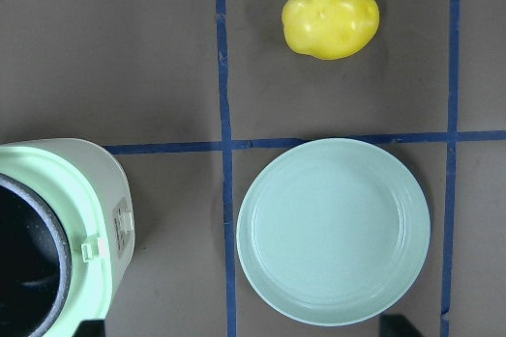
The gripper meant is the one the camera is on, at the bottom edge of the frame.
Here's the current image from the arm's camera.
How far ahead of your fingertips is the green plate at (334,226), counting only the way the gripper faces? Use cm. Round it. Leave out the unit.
32
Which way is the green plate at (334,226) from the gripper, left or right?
right
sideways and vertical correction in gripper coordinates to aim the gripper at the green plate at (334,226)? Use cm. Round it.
right 13, then down 4
